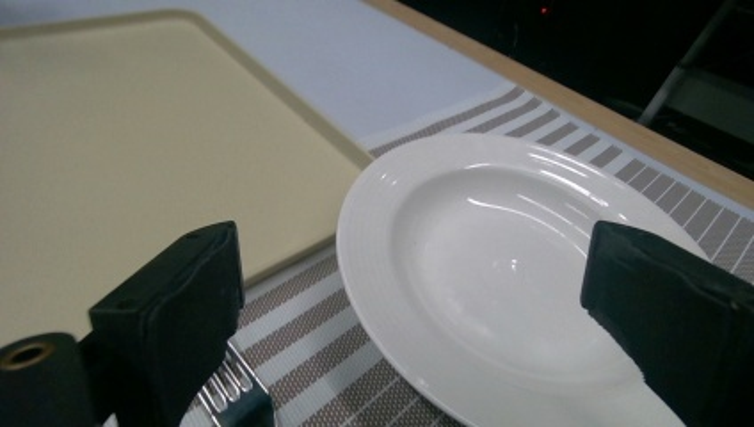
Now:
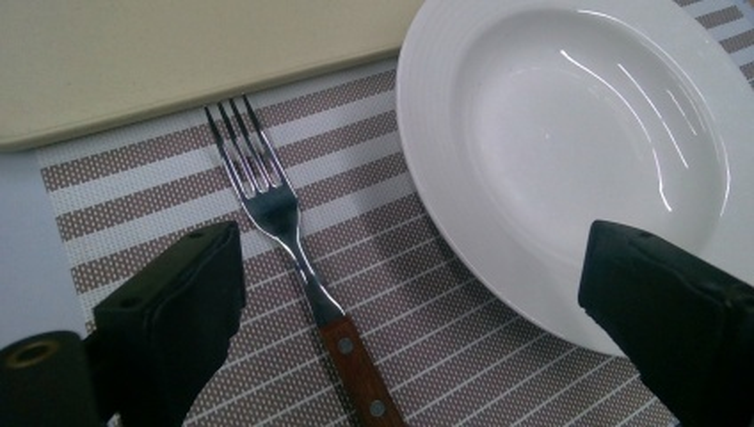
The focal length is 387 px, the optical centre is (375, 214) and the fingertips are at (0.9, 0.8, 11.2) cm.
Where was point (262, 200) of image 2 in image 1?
[234, 408]
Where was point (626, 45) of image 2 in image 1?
[519, 180]
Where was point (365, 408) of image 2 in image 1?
out of view
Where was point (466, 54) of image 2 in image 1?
[394, 221]
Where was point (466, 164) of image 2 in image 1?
[423, 314]
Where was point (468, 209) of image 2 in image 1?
[436, 356]
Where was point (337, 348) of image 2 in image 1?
out of view
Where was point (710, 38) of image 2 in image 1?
[578, 161]
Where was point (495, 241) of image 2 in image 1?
[471, 380]
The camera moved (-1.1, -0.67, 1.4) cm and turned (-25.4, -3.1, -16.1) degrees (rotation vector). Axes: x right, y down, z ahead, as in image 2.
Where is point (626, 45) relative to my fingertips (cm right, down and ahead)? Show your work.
In image 1: (519, 180)
Lens distortion: small
With the camera's turn undone = (519, 180) rotated by (25.4, 3.1, 16.1) degrees = (594, 41)
Parallax in x = 594 - 626 = -32 px
Pixels from centre = 594 - 375 = 219 px
Depth = (focal length * move right - pixels from centre * move ahead) / parallax = (387 * (-1.1) - 219 * 1.4) / (-32) = (-425.7 - 306.6) / (-32) = -732.3 / (-32) = 22.9 cm
Right of the camera ≈ 15.0 cm
Down from the camera ≈ -10.1 cm
Offset = (right, down, depth) - fingertips = (15.0, -10.1, 22.9) - (0.9, 0.8, 11.2) = (14.1, -10.9, 11.7) cm
Between the fingers? no
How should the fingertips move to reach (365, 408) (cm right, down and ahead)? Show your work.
In image 1: out of view, so can't triangulate
Depth by eye ≈ 15.3 cm
Right of the camera = (x - centre x) * depth / focal length = (365 - 375) * 15.3 / 387 = -0.4 cm
Down from the camera = (y - centre y) * depth / focal length = (408 - 214) * 15.3 / 387 = 7.7 cm
Offset = (right, down, depth) - fingertips = (-0.4, 7.7, 15.3) - (0.9, 0.8, 11.2) = (-1.3, 6.9, 4.1) cm
Between the fingers? no
